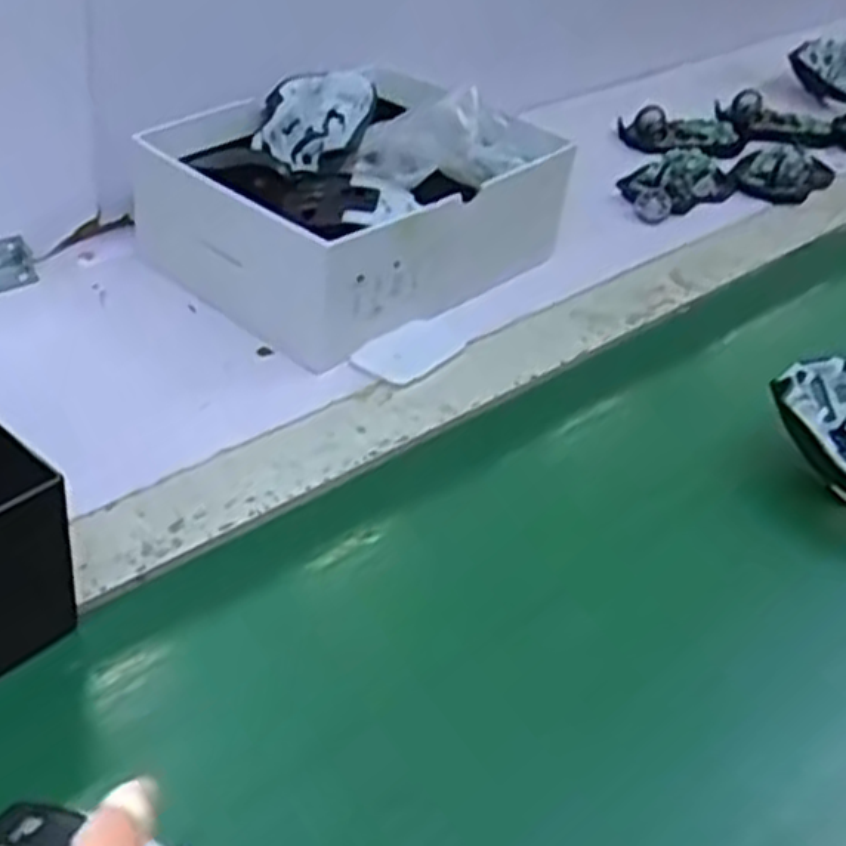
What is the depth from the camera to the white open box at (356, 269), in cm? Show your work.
Opposite edges: (133, 211), (555, 247)
Actual span parallel to the image plane ≈ 28.9 cm
Apparent span = √((555 - 133)² + (247 - 211)²) = 424 px
Focal length ≈ 1060 px
Depth = focal length × actual span / apparent span = 1060 × 28.9 / 424 = 72.2 cm
